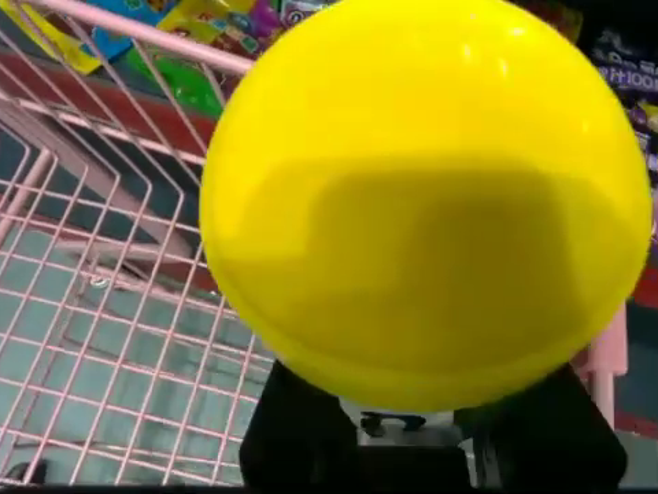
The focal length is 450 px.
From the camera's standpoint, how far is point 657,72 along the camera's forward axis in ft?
1.396

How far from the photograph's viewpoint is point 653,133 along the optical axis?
400 mm

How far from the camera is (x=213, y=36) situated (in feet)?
1.466

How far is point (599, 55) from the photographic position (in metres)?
0.444

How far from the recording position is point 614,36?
0.448 metres
